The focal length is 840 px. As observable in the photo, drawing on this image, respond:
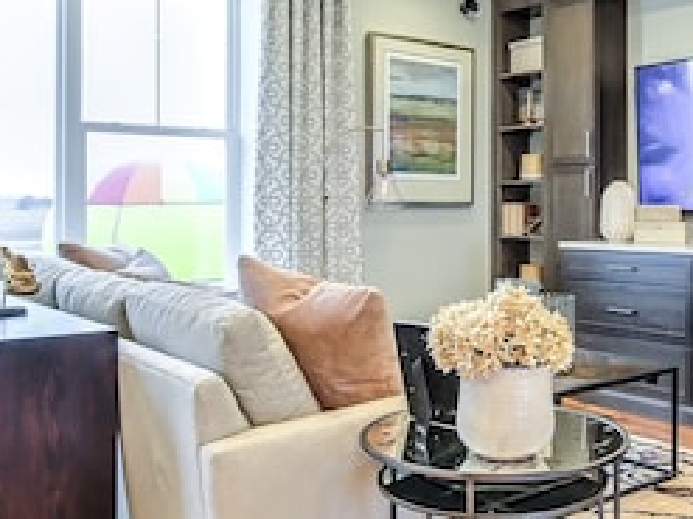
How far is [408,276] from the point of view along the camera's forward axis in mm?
5553

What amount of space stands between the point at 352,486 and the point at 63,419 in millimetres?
757

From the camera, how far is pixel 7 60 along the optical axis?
4.51 m

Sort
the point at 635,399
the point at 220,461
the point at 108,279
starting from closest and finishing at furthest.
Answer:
the point at 220,461
the point at 108,279
the point at 635,399

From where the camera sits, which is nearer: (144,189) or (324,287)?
(324,287)

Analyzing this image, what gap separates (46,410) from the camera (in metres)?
2.36

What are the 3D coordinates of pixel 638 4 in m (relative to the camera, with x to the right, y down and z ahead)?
(1.84, -1.62, 4.98)

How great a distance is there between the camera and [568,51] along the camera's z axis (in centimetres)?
510

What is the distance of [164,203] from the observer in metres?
4.94

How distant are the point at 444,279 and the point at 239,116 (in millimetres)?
1706

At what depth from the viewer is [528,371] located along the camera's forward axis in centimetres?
182

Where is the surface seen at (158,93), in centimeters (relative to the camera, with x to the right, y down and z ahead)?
(-99, -92, 491)

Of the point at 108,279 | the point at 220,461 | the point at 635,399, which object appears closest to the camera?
the point at 220,461

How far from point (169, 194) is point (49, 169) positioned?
62cm

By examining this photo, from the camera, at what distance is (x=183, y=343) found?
93.7 inches

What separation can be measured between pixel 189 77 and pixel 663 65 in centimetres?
276

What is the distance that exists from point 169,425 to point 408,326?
0.81 metres

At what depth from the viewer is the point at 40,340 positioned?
2.33 meters

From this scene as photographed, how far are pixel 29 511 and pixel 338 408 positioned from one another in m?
0.79

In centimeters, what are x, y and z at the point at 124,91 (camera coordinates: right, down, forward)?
(-114, -91, 481)

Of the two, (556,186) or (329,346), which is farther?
(556,186)

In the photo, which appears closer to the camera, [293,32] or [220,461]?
[220,461]

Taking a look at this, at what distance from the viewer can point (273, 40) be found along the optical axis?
4.86 metres
